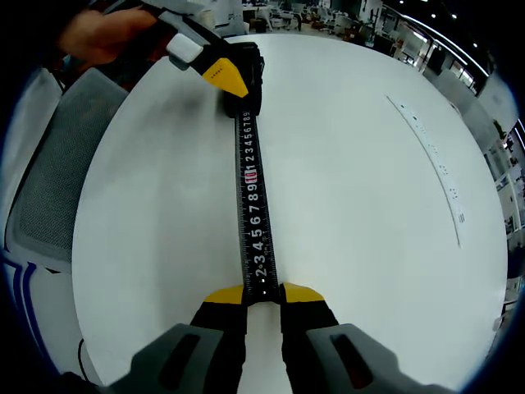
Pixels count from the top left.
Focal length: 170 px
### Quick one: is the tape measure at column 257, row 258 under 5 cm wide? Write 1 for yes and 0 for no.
1

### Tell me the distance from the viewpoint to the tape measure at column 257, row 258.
Somewhere near 11.8 cm.

